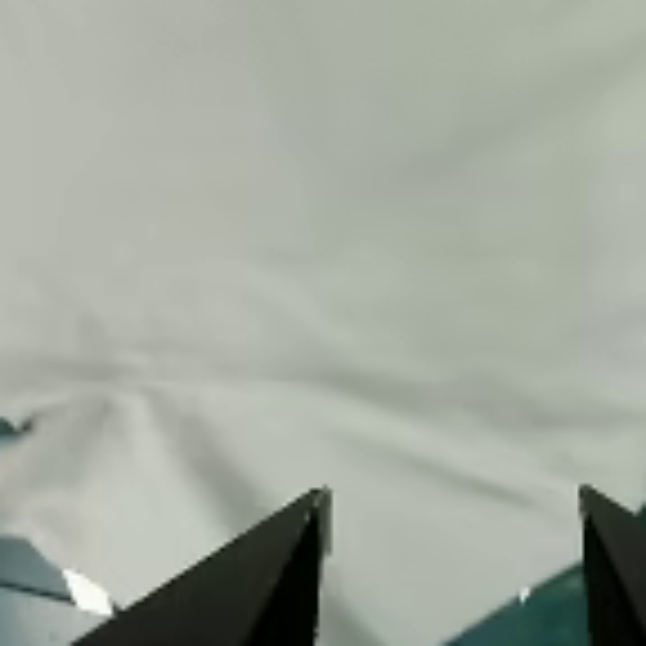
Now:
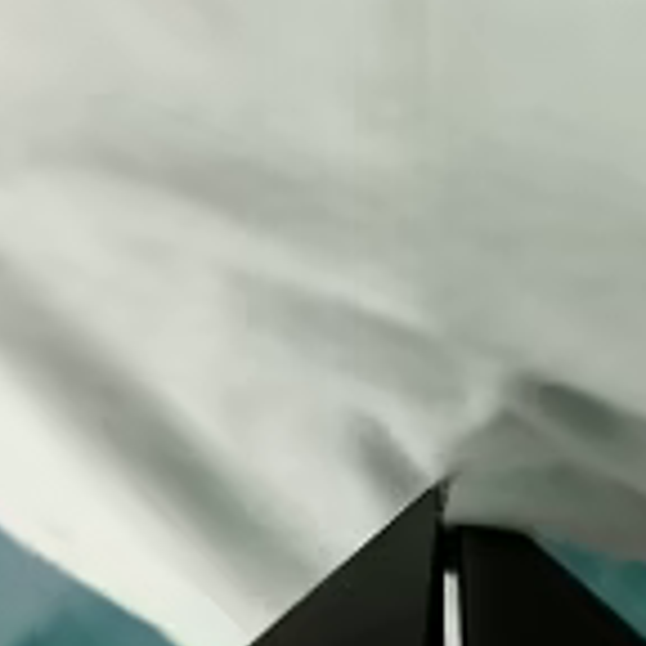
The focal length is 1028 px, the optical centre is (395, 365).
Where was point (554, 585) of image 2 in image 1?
on the gripper
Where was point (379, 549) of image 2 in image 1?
on the gripper
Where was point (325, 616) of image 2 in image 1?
on the gripper
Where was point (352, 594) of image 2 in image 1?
on the gripper
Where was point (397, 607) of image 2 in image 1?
on the gripper
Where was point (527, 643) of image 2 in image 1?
on the gripper
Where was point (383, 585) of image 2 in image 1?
on the gripper
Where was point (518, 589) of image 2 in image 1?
on the gripper
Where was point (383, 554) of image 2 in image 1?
on the gripper
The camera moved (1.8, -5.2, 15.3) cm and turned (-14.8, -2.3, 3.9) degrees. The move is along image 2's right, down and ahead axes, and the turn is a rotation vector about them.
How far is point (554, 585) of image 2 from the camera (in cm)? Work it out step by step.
Match in image 1: it moves with the camera, so can't triangulate
Depth by eye ≈ 12.6 cm
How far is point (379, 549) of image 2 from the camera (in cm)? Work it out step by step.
Match in image 1: it moves with the camera, so can't triangulate
Depth by eye ≈ 14.0 cm
